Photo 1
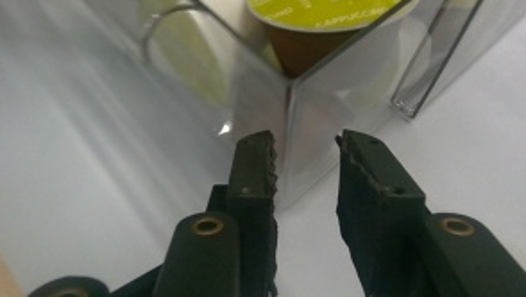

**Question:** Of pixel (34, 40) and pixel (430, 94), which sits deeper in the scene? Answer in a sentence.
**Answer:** It's pixel (34, 40).

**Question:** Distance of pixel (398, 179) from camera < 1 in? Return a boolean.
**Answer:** false

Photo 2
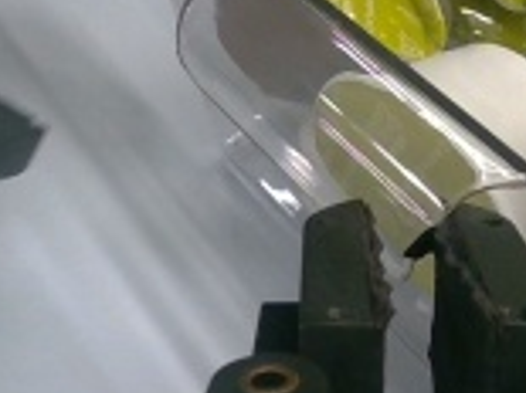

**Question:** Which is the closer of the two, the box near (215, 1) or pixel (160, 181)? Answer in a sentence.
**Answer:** The nearer one is the box near (215, 1).

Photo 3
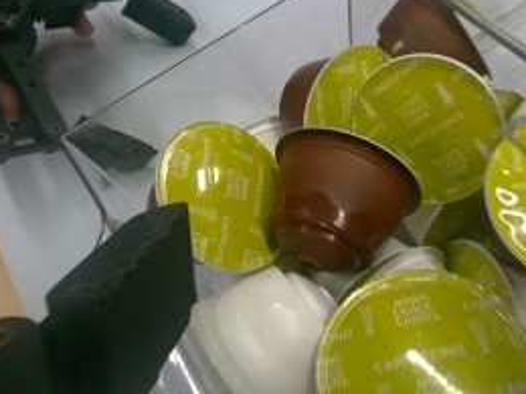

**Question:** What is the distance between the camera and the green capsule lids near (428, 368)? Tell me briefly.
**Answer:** Roughly 3.9 in from the viewpoint.

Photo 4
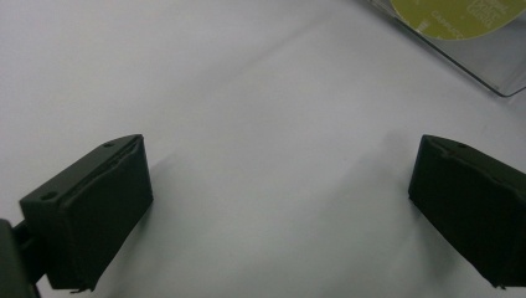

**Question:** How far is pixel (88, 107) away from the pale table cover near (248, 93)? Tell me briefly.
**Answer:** Close to 2.6 in.

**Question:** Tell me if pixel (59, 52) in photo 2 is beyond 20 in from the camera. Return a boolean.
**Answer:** false

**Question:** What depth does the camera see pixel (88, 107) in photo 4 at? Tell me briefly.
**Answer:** 4.4 in, roughly.

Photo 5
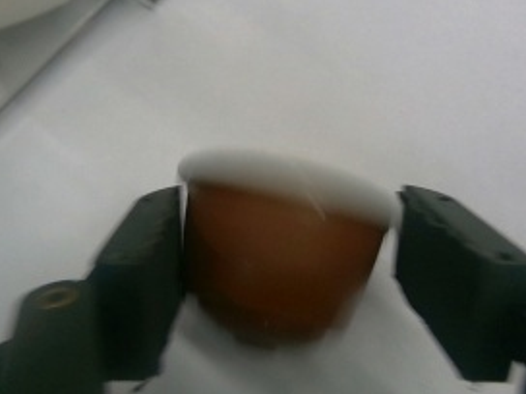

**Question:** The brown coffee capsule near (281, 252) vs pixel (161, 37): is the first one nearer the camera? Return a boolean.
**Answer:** true

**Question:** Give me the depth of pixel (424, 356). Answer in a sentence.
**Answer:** Its depth is about 4.7 in.

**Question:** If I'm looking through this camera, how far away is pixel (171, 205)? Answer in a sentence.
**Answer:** The depth is 3.5 in.

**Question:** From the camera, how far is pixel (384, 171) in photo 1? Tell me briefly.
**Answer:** 3.2 in, roughly.

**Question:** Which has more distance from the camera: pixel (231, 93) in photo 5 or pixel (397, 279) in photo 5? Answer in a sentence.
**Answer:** Pixel (231, 93) in photo 5, it's more distant.

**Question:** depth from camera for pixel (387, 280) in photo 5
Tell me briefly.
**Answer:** 5.0 in or so.

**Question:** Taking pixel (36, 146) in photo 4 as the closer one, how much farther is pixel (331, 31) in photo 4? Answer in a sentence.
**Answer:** Pixel (331, 31) in photo 4 is 0.9 in farther back.

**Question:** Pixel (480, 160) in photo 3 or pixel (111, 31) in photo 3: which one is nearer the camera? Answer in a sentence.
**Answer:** That would be pixel (480, 160) in photo 3.

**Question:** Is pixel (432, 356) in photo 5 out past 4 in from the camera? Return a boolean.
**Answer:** true

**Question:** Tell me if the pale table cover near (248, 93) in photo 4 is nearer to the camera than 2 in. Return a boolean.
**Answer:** false

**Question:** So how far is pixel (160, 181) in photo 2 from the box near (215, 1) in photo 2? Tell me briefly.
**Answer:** Roughly 3.6 in.

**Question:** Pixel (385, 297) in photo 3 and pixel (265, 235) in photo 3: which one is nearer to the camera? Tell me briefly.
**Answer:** Pixel (385, 297) in photo 3.

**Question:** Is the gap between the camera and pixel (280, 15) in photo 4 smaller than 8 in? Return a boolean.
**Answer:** true

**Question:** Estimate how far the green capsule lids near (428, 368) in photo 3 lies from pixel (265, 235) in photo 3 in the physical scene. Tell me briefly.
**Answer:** roughly 2.8 in

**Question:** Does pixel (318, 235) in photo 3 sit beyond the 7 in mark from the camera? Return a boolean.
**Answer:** false

